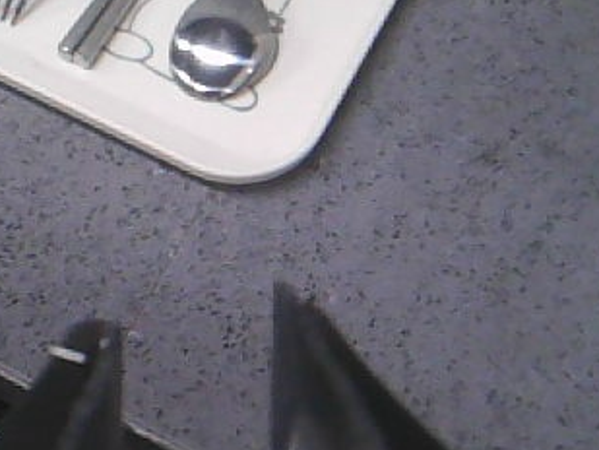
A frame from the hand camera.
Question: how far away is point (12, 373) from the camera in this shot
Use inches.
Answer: 12.0 in.

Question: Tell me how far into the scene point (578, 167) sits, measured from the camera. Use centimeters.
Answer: 35.7 cm.

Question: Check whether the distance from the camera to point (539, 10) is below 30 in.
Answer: Yes.

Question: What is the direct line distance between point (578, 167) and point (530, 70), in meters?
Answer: 0.044 m.

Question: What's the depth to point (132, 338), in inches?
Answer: 12.3 in.

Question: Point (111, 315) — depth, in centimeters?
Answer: 31.6 cm.

